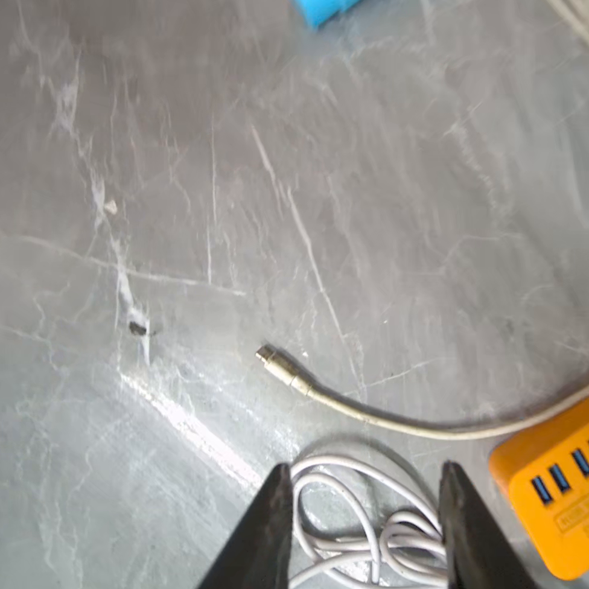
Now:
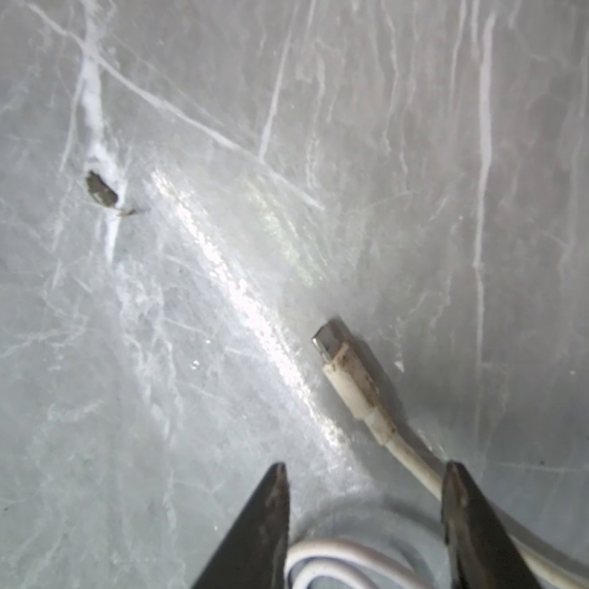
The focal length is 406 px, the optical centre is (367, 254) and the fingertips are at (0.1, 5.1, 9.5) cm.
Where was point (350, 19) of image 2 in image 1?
[232, 211]
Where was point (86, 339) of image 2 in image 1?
[144, 411]
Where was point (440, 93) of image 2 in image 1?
[279, 225]
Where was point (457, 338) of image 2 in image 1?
[326, 328]
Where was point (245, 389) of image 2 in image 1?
[232, 403]
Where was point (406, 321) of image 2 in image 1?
[300, 330]
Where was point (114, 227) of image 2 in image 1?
[147, 344]
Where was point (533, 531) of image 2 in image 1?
[404, 414]
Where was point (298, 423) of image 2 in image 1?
[265, 411]
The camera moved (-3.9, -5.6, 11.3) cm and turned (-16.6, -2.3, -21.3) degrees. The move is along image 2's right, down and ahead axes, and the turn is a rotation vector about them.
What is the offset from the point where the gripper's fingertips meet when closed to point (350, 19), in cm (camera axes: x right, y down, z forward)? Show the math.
In image 1: (232, 211)
Lens distortion: small
Without the rotation = (232, 211) rotated by (16.6, 2.3, 21.3) degrees = (287, 40)
Parallax in x = 287 - 350 = -63 px
Pixels from centre = 287 - 367 = -80 px
Depth = (focal length * move right - pixels from centre * move ahead) / parallax = (406 * (-3.9) - (-80) * 11.3) / (-63) = (-1583.4 - (-904)) / (-63) = -679.4 / (-63) = 10.8 cm
Right of the camera: about -0.4 cm
Down from the camera: about -5.9 cm
From the fingertips = (right, down, depth) - fingertips = (-0.4, -5.9, 10.8) - (0.1, 5.1, 9.5) = (-0.5, -11.0, 1.3) cm
Would the fingertips close on that exact spot? no
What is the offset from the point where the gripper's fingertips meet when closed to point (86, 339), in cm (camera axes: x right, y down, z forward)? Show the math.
In image 1: (144, 411)
Lens distortion: small
Without the rotation = (144, 411) rotated by (16.6, 2.3, 21.3) degrees = (154, 205)
Parallax in y = 205 - 339 = -134 px
Pixels from centre = 205 - 254 = -49 px
Depth = (focal length * move down - pixels from centre * move ahead) / parallax = (406 * (-5.6) - (-49) * 11.3) / (-134) = (-2273.6 - (-553.7)) / (-134) = -1719.9 / (-134) = 12.8 cm
Right of the camera: about -8.8 cm
Down from the camera: about 2.5 cm
From the fingertips = (right, down, depth) - fingertips = (-8.8, 2.5, 12.8) - (0.1, 5.1, 9.5) = (-8.9, -2.6, 3.3) cm
Would the fingertips close on that exact spot? no
